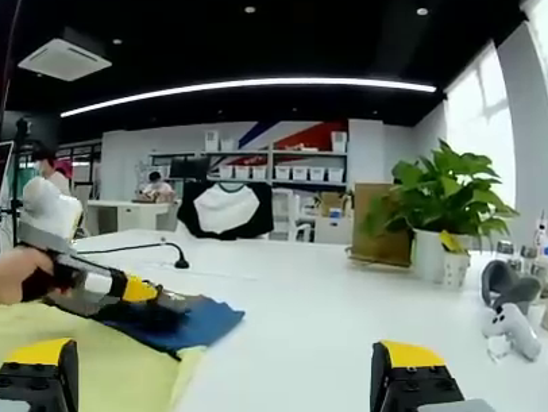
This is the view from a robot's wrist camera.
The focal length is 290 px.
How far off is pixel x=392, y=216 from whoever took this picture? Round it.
73 centimeters.
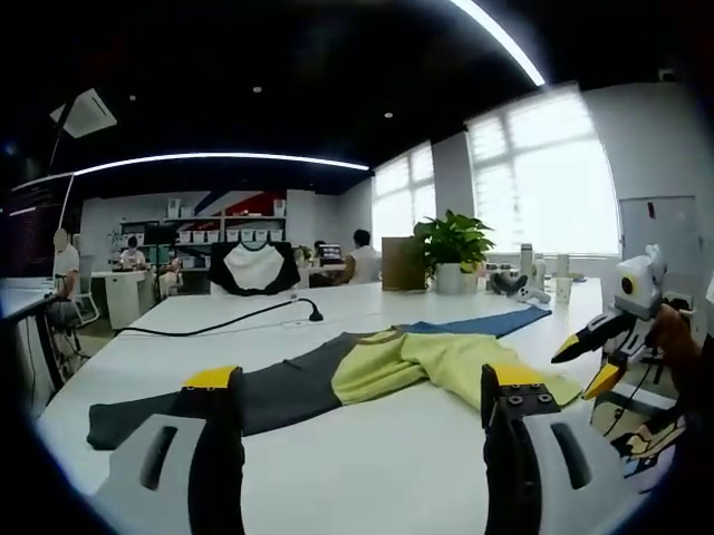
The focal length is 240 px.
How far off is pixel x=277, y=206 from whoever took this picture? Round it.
488 centimeters.
